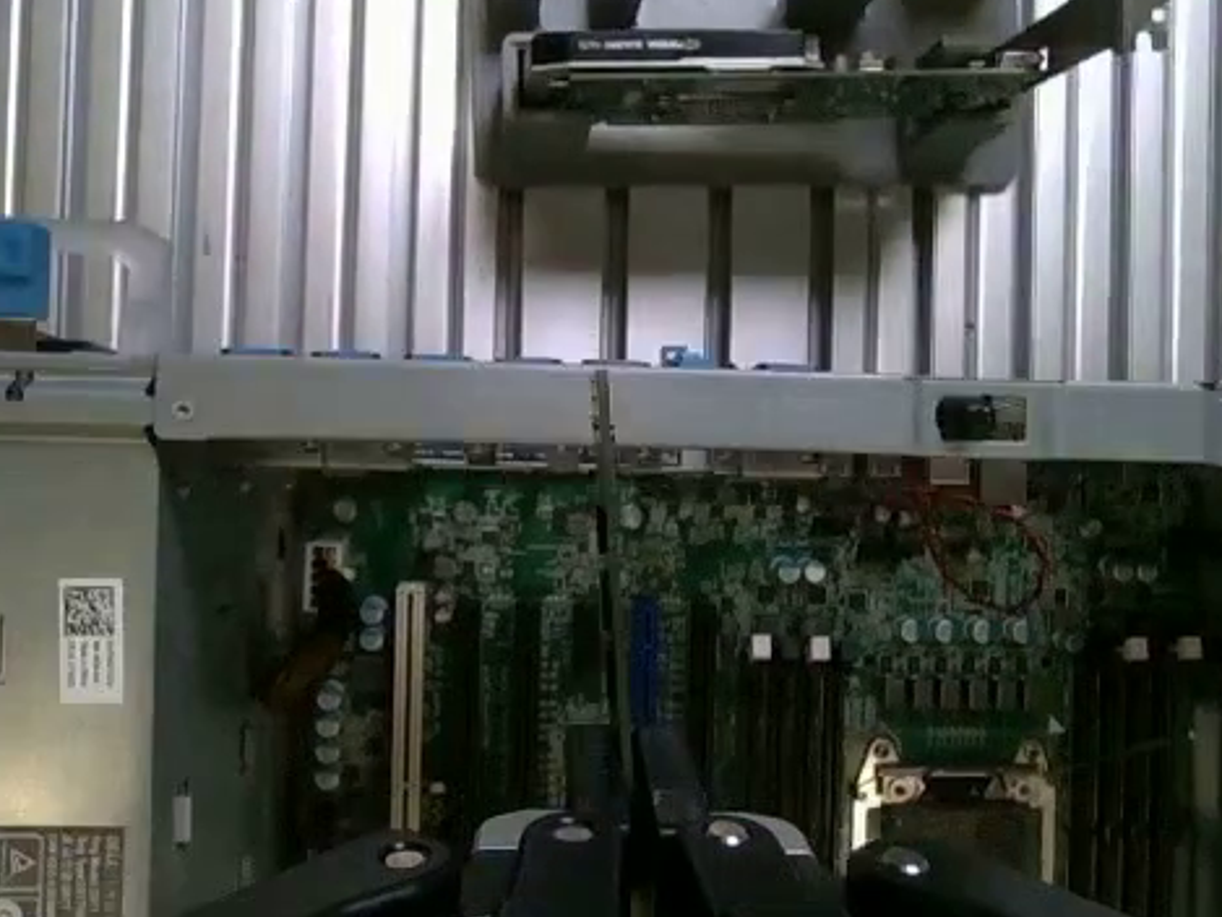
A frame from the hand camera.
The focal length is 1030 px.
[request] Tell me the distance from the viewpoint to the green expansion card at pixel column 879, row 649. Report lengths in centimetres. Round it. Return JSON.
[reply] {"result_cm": 37}
